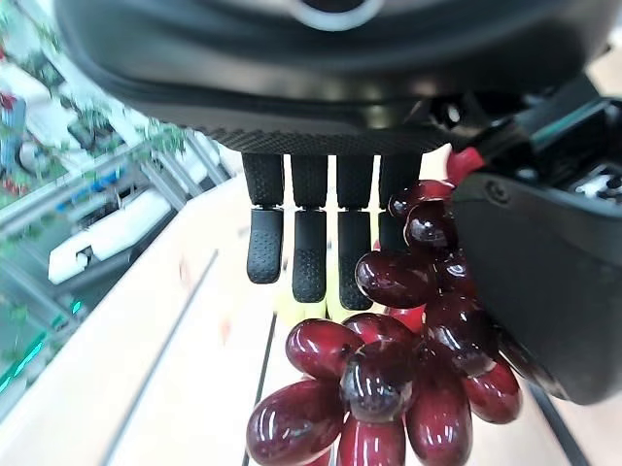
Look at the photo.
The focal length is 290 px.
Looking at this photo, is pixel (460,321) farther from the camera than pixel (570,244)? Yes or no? yes
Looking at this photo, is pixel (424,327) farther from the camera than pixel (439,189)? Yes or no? no
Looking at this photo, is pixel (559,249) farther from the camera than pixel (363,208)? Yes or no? no
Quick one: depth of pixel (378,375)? about 2.8 in
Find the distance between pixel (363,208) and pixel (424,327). about 2.7 in
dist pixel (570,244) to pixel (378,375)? about 1.9 in
